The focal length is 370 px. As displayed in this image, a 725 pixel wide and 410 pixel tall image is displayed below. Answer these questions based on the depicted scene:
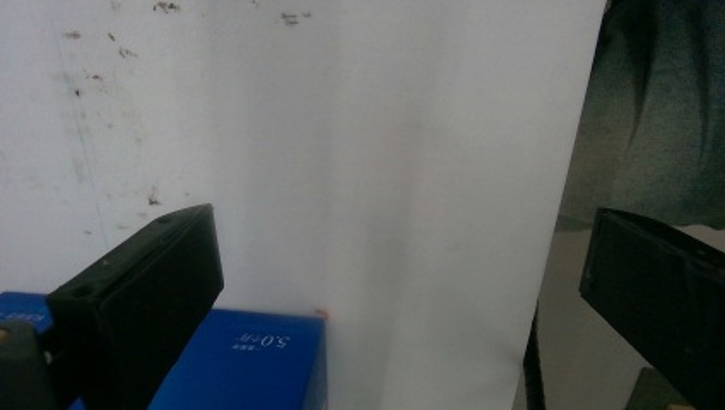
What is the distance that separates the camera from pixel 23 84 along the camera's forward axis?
219mm

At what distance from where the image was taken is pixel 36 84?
0.218 metres

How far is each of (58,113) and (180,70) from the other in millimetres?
85

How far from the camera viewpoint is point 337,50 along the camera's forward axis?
0.652 feet

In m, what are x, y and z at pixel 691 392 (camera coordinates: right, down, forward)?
(0.059, 0.034, 0.066)

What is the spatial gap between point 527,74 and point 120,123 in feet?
0.774

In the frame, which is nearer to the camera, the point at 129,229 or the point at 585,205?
the point at 129,229

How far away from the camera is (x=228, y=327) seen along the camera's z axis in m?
0.244

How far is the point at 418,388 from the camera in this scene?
0.892 feet

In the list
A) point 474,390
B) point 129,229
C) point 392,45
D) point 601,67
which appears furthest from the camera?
point 601,67

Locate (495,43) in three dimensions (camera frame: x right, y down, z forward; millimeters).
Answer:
(70, -84, 192)

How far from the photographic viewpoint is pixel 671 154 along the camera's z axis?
295 mm

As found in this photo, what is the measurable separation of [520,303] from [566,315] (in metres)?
0.843

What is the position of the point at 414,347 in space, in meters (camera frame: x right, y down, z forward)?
(0.038, 0.101, 0.260)

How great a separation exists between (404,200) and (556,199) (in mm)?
89

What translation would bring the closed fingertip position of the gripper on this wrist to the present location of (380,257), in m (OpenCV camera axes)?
(0.002, 0.027, 0.126)

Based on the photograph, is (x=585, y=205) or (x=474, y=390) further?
(x=585, y=205)

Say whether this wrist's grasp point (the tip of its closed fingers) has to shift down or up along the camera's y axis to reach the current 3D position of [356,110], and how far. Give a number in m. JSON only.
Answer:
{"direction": "up", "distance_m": 0.060}

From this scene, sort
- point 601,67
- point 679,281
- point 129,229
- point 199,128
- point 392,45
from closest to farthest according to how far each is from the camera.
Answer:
point 679,281 < point 392,45 < point 199,128 < point 129,229 < point 601,67

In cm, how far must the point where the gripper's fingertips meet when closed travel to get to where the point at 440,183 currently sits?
11.4

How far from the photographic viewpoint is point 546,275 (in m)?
0.901

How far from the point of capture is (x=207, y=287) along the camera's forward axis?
0.287 feet

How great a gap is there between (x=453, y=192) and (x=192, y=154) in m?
0.160

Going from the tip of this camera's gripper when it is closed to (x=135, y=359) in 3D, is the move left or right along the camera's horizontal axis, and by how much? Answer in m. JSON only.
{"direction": "left", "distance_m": 0.050}

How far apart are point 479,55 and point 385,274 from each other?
5.55 inches

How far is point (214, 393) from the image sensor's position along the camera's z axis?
195mm

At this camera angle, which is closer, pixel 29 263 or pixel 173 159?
pixel 173 159
